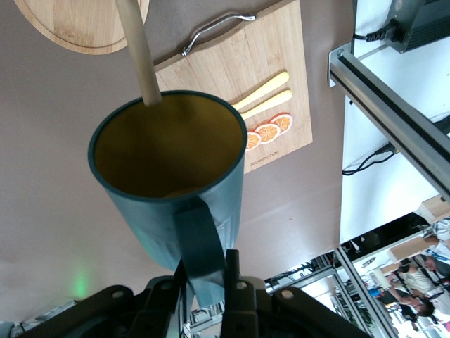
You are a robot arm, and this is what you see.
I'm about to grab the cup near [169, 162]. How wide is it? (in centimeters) About 7 cm
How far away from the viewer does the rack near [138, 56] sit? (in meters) About 0.13 m
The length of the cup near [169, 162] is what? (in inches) About 4 in
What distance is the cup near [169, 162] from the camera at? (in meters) About 0.20 m
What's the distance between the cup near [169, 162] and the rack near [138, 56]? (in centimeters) About 8 cm
